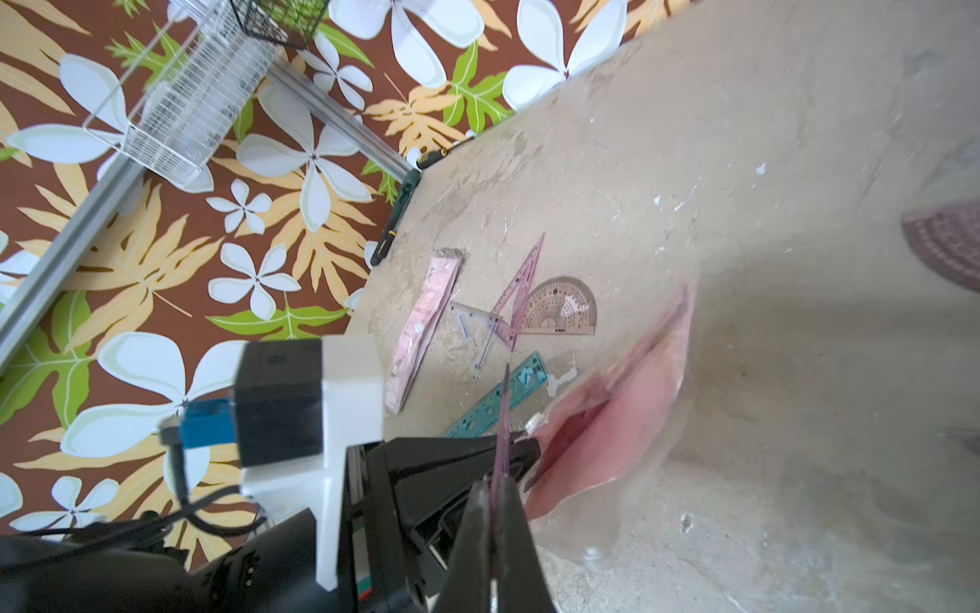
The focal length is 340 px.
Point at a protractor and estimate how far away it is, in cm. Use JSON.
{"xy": [559, 311], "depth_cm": 32.3}
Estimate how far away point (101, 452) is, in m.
0.53
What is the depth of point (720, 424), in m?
0.20
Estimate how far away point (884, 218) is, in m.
0.19
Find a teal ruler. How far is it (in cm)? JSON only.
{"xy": [529, 375], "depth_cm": 31.9}
